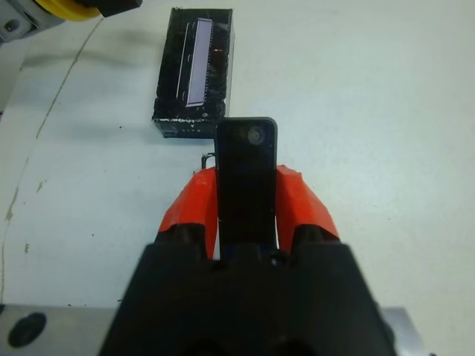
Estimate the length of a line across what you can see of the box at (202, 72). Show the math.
True size ≈ 5.7 cm
Edge pixels: (160, 70), (231, 75)
Size in the image = √((231 − 160)² + (75 − 70)²) = 71 px
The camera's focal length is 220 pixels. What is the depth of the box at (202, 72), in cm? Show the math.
Depth = focal length × true size / size in the image = 220 × 5.7 / 71 = 17.7 cm
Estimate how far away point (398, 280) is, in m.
0.157
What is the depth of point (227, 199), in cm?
11.5
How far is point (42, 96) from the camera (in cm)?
19.7
